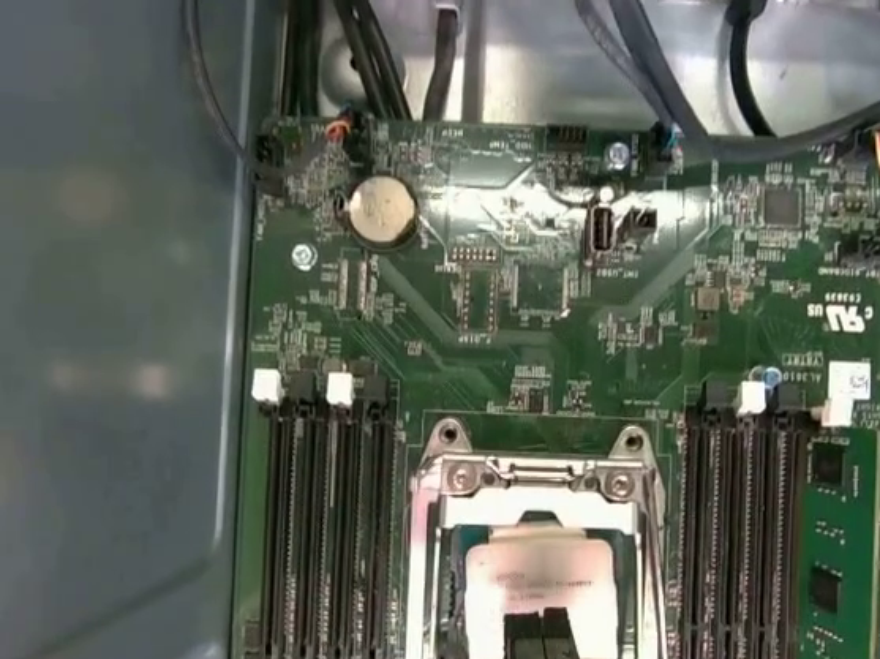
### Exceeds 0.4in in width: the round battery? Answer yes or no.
Yes.

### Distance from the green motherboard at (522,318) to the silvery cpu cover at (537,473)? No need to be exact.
2in.

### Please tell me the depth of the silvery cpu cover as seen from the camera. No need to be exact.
7in.

